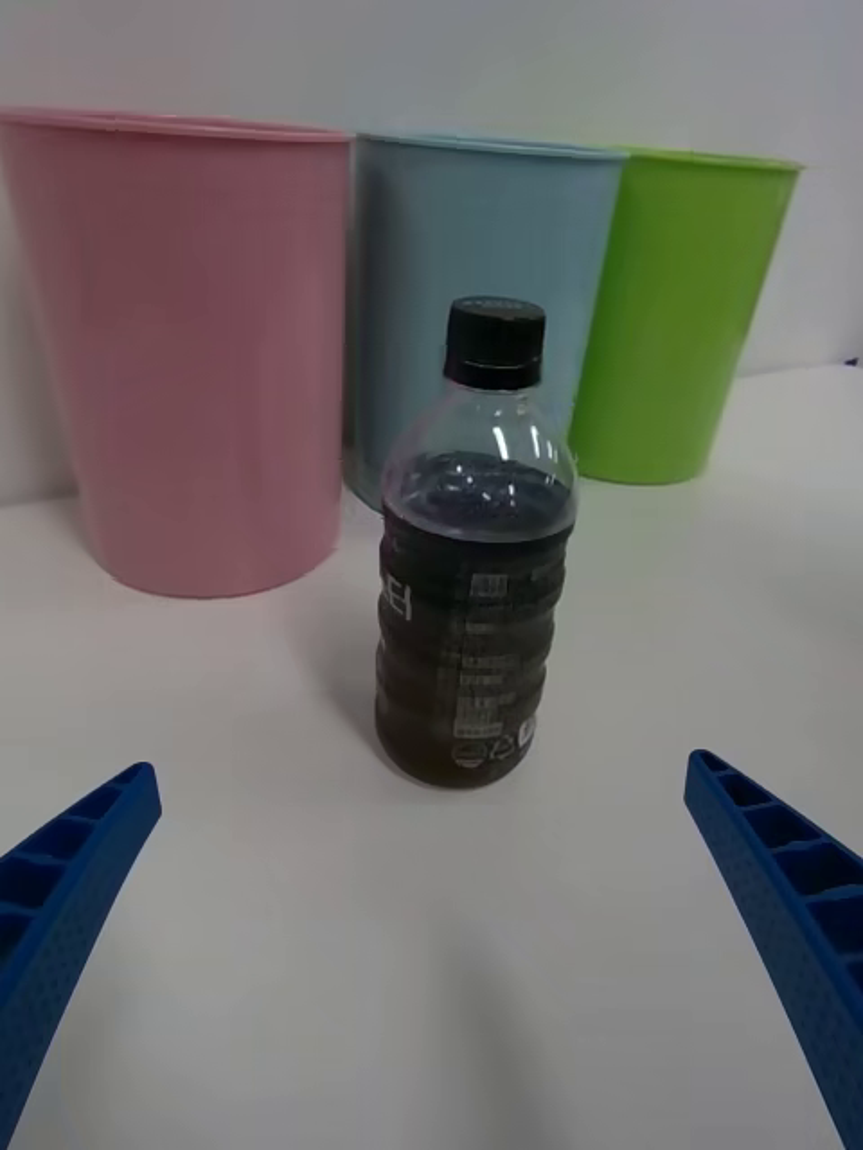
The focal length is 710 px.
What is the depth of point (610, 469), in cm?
53.9
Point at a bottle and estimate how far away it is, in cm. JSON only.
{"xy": [480, 513], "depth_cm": 22.3}
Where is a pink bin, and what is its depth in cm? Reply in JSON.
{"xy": [193, 320], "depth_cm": 30.3}
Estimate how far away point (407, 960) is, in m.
0.22
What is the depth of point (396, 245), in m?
0.38
